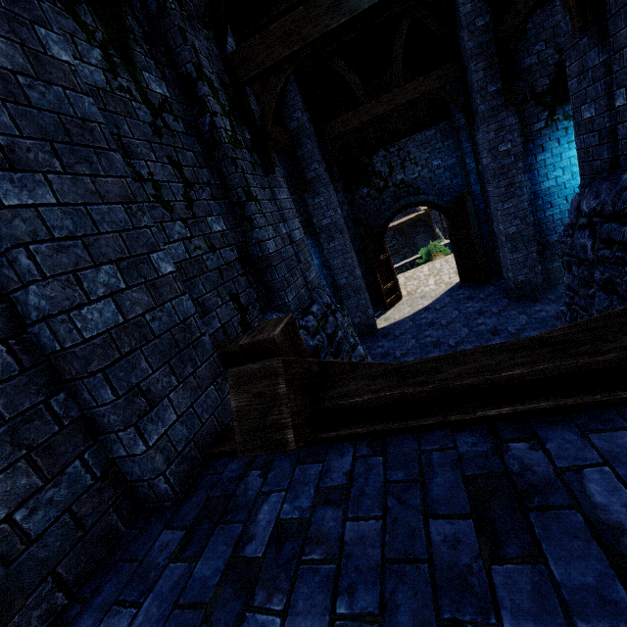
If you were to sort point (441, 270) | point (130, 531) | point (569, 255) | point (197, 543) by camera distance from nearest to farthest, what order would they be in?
point (197, 543) < point (130, 531) < point (569, 255) < point (441, 270)

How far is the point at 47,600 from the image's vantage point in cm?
153

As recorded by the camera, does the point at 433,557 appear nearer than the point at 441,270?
Yes

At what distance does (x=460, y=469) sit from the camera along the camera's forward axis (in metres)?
1.51

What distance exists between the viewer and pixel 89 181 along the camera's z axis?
79.0 inches

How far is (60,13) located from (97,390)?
301 centimetres

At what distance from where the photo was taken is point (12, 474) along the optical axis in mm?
1525

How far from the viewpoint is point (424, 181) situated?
12.1m

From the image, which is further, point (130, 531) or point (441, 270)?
point (441, 270)

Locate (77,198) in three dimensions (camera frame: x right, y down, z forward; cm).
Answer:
(-143, -70, 190)

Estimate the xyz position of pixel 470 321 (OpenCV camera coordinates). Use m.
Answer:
(4.76, 0.25, 9.48)

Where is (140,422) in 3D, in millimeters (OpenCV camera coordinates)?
(-1050, 664, 1904)

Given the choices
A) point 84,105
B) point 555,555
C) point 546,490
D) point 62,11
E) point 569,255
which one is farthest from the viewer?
point 569,255

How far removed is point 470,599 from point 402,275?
17453mm

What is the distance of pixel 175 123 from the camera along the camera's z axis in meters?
3.56

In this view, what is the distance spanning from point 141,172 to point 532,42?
10248 millimetres

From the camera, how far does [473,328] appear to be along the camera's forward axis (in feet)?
29.6

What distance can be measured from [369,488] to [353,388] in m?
0.62

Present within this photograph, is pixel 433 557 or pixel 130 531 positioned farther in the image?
pixel 130 531

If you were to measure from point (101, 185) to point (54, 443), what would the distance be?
63.0 inches

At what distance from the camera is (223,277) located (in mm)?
3656

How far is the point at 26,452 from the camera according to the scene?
1.60m

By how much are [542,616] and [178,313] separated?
2461 mm
